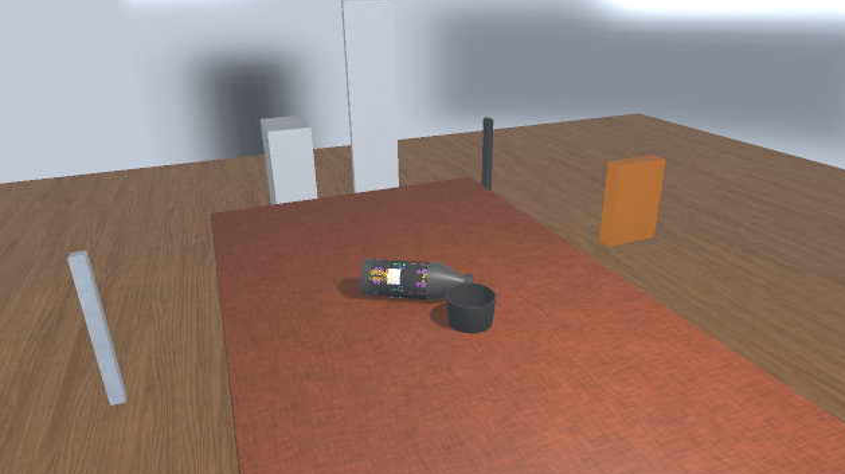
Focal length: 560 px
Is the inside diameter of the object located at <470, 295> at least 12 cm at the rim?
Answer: no
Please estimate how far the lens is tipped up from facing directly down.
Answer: 66°
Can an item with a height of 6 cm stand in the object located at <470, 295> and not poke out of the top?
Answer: no
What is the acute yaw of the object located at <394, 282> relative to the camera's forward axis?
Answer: 80°
